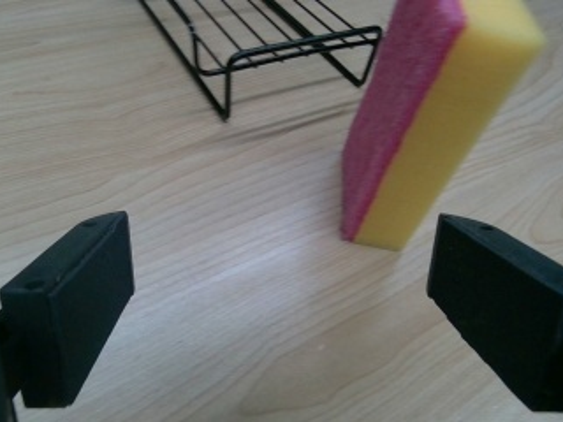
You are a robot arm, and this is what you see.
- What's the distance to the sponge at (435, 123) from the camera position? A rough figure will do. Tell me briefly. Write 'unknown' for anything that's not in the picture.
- Its depth is about 5 inches.
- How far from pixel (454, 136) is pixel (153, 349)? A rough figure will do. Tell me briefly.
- I get 5 inches.
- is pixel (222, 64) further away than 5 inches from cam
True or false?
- True
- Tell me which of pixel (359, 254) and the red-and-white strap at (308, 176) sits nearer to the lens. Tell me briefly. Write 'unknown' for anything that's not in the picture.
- unknown
